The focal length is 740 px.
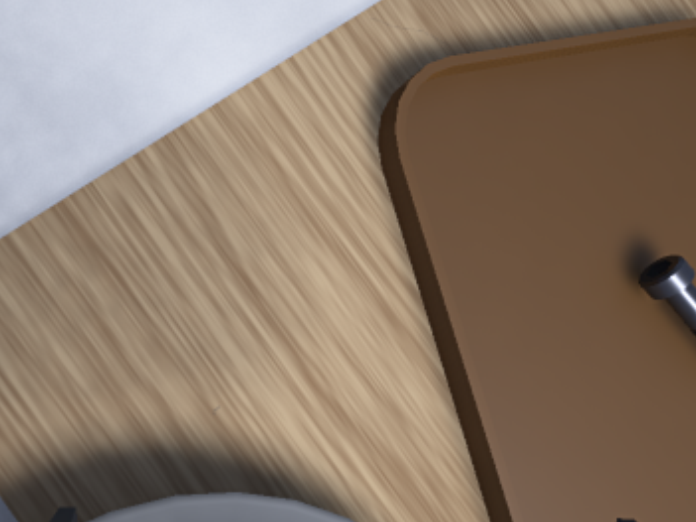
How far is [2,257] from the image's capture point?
0.215 m

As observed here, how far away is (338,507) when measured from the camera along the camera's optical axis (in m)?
0.249

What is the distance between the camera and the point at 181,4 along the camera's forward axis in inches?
10.16

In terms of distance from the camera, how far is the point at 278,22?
0.274 m

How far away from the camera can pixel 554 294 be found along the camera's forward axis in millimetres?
299

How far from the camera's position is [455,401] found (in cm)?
27.4

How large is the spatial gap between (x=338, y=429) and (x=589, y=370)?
0.348ft

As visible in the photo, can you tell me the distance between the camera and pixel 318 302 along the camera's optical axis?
259 millimetres

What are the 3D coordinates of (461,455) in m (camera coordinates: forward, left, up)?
(0.273, -0.039, -0.068)

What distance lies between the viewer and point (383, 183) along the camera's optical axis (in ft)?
0.915

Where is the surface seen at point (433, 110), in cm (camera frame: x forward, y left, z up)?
(29.1, -3.2, 5.8)

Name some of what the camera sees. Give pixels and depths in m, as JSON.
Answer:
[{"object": "tray", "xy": [613, 362], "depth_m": 0.305}]
